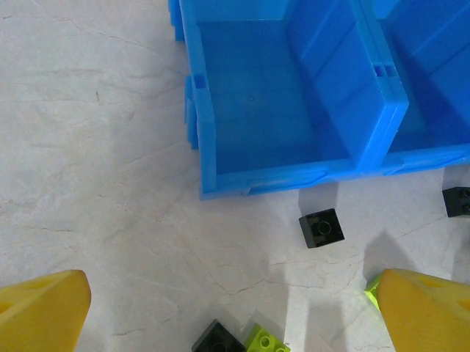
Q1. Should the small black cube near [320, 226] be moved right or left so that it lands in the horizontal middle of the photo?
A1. Left

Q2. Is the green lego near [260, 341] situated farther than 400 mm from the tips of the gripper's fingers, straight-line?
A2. No

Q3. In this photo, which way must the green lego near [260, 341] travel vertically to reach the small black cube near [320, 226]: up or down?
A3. Up

